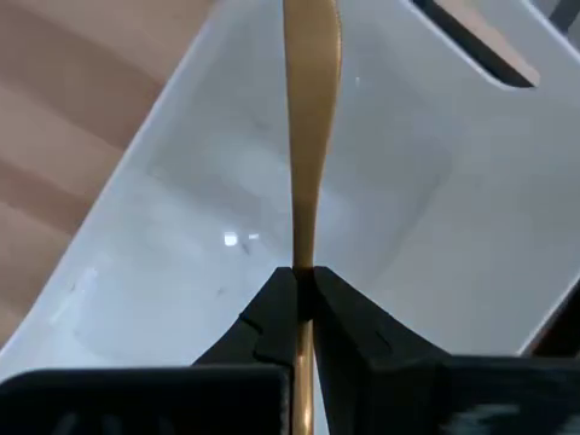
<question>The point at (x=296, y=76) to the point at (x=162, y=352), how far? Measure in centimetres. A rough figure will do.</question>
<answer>15 cm.</answer>
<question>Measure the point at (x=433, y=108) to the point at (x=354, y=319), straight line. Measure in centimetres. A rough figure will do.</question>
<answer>15 cm.</answer>
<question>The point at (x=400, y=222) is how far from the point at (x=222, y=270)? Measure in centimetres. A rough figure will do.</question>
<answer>9 cm.</answer>
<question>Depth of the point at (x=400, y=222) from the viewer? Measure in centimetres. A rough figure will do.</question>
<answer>20 cm.</answer>
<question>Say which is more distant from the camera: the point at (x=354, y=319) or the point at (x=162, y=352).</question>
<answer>The point at (x=162, y=352).</answer>
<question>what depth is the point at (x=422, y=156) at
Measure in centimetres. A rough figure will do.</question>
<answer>19 cm.</answer>
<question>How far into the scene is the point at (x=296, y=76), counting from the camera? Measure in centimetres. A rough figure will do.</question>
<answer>8 cm.</answer>
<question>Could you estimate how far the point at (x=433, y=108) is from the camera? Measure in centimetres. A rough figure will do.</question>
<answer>19 cm.</answer>
